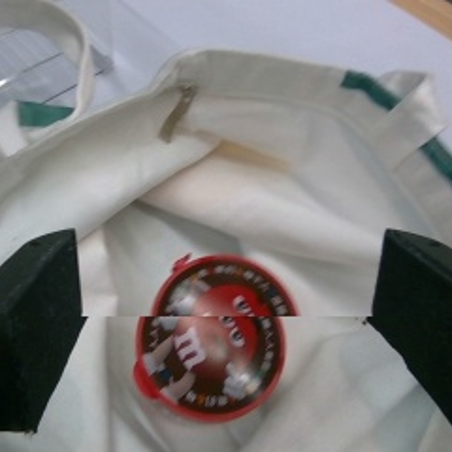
depth to the red lid @ (209, 347): 0.16 metres.
the red lid @ (209, 347) grip opening: 0.06 metres.
